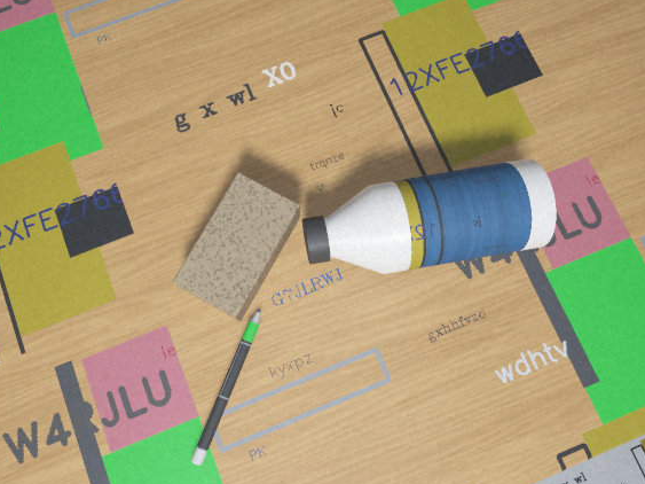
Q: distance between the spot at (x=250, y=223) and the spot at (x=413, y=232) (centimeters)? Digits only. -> 10.1
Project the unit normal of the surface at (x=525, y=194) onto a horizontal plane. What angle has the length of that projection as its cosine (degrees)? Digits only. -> 89
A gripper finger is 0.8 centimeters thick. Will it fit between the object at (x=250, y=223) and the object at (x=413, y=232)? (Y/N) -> N.
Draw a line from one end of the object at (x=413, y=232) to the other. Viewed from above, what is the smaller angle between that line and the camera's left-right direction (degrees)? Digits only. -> 10
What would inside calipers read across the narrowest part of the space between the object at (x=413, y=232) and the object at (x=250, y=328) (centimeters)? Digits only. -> 4.6
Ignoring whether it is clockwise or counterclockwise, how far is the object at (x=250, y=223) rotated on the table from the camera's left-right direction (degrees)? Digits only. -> 62
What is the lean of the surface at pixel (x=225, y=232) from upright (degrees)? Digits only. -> 90
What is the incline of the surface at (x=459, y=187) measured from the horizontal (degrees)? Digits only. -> 24
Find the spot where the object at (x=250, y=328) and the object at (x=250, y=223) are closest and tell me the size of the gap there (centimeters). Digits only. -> 0.5
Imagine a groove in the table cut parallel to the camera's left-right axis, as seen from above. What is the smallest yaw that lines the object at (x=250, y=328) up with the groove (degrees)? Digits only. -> 69
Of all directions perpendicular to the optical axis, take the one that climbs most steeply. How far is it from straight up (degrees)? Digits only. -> 77
